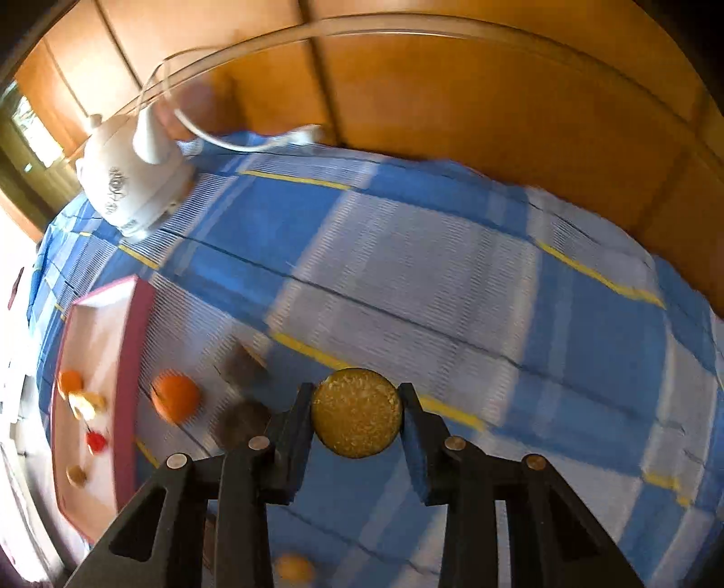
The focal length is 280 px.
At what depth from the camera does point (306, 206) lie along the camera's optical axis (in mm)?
252

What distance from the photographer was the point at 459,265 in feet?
0.664

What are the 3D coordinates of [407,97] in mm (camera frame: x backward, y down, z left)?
(-213, -220, -51)

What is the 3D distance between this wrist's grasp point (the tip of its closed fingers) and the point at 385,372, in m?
0.054

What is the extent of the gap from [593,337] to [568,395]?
54 millimetres

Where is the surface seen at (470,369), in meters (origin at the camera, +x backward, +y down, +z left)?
(-0.172, 0.036, -0.076)

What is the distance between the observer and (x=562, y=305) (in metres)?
0.175

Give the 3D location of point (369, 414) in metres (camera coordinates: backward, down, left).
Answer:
(-0.097, 0.036, -0.005)

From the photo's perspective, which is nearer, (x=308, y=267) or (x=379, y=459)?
(x=379, y=459)

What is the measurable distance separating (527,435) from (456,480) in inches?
4.74

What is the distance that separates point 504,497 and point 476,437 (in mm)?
98

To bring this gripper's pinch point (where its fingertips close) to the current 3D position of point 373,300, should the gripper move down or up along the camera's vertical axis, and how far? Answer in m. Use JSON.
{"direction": "up", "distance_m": 0.048}

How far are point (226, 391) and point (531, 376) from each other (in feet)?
0.725

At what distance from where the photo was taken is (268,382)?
0.620 feet

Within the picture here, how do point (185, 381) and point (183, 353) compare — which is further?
point (183, 353)

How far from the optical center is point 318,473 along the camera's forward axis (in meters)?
0.159

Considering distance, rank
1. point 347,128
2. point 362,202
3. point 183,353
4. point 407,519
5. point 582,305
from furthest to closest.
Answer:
point 347,128
point 362,202
point 183,353
point 582,305
point 407,519

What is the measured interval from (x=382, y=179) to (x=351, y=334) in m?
0.162

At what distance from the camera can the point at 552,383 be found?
0.511ft

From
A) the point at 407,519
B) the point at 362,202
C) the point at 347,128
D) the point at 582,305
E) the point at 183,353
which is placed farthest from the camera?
the point at 347,128

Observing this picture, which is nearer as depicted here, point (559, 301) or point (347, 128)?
point (559, 301)

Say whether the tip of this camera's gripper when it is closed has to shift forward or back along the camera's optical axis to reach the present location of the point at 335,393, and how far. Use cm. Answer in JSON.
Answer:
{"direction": "back", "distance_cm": 2.8}

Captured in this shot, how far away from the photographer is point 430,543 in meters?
0.129

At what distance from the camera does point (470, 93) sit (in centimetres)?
18.0

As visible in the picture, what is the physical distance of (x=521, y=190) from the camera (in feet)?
0.747

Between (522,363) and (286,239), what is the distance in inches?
8.54

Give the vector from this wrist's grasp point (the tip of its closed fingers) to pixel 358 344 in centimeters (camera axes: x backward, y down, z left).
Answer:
(-6.2, -1.7, 0.0)
